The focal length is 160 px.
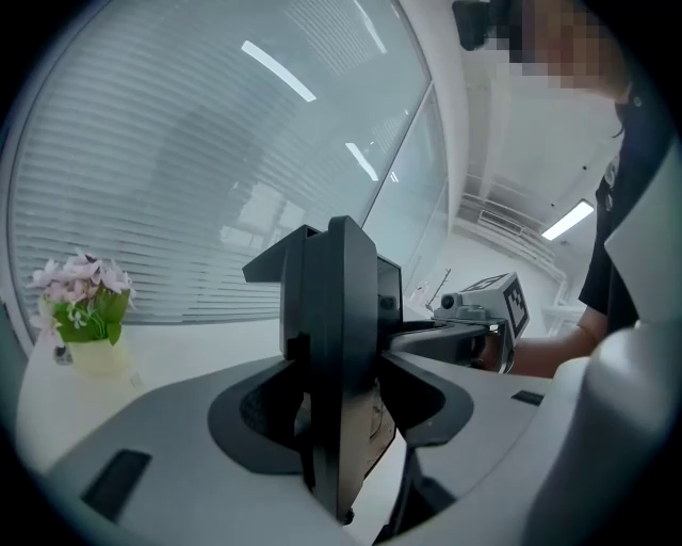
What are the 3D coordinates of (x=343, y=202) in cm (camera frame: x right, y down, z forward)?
(0.9, -27.4, 58.4)

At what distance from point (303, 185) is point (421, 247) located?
5.328ft

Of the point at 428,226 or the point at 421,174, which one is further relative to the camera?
the point at 428,226

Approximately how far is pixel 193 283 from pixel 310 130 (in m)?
0.52

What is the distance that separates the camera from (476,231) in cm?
273.3

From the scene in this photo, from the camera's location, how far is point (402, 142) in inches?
25.54

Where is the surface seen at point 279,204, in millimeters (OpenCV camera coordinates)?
(-174, -197, 417)

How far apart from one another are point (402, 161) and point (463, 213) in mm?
3301

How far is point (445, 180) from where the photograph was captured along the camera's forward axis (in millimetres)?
1458

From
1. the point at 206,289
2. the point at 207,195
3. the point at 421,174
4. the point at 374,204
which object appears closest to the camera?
the point at 207,195

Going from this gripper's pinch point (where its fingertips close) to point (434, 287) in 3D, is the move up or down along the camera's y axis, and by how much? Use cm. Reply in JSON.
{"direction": "down", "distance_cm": 23.2}

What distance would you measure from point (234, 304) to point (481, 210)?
13.210ft

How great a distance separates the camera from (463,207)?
115.30 inches

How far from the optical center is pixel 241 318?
47.7 centimetres

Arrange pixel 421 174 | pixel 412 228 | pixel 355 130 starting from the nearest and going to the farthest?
pixel 355 130
pixel 421 174
pixel 412 228

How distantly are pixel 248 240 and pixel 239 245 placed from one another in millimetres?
30

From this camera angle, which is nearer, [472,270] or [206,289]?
[206,289]

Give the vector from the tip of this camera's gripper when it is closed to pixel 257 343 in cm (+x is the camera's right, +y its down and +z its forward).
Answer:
(-27.0, 16.6, 33.7)

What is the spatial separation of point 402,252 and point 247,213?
1174mm

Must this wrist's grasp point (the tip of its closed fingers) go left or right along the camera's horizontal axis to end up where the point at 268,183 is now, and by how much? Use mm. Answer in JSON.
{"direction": "left", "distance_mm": 198}

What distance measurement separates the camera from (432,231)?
1.81m

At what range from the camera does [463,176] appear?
206.1 centimetres

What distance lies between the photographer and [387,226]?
2.941 ft

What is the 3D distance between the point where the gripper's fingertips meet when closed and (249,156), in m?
0.44

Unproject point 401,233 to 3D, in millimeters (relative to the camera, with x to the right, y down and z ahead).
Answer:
(429, -293, 1095)

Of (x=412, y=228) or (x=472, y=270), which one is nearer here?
(x=412, y=228)

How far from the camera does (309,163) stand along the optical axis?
1.368ft
